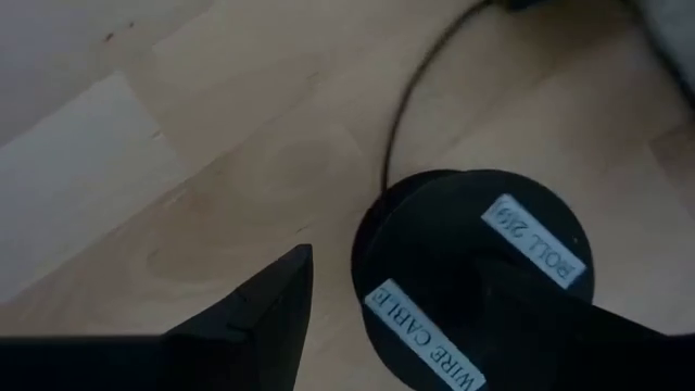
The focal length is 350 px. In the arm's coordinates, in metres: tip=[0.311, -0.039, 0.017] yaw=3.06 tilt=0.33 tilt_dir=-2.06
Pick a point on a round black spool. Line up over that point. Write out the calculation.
Round black spool: pixel (424, 239)
Going straight down, the gripper lands at: (382, 260)
Gap right in the picture ~ 0.007 m
Gap up in the picture ~ 0.009 m
Picture right, in the arm's axes = (cos(yaw), sin(yaw)) = (cos(3.06), sin(3.06)) = (-0.997, 0.082)
Picture up, in the arm's axes = (-sin(yaw), cos(yaw)) = (-0.082, -0.997)
Move = gap right * picture right + gap up * picture up = 0.007 * (-0.997, 0.082) + 0.009 * (-0.082, -0.997) = (-0.008, -0.008) m
Target = tip + move = (0.311, -0.039) + (-0.008, -0.008) = (0.303, -0.047) m
Distance to move = sqrt((-0.008)**2 + (-0.008)**2) = 0.011 m
Lined up to begin with (within 0.02 m)? 0.011 < 0.02, so yes
